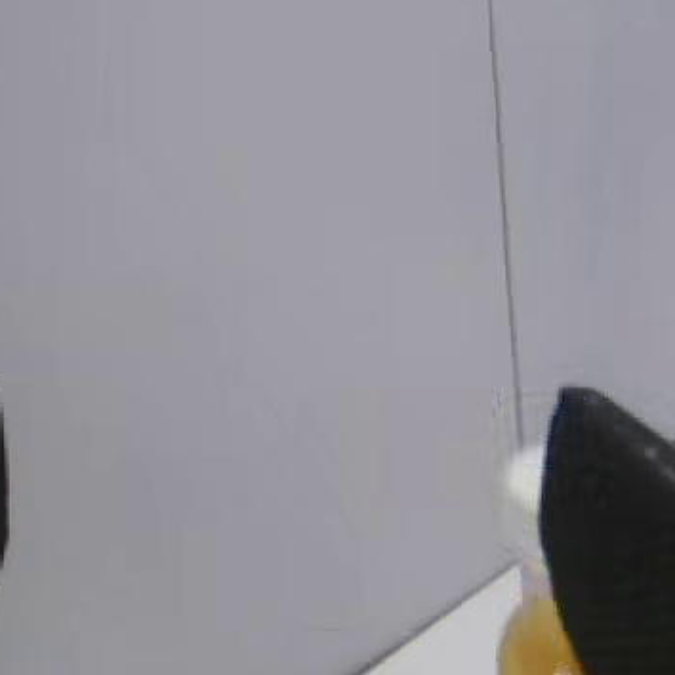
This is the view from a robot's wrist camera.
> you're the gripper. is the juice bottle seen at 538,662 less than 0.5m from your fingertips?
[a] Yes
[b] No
[a] Yes
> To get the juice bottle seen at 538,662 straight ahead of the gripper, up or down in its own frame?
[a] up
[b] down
[b] down
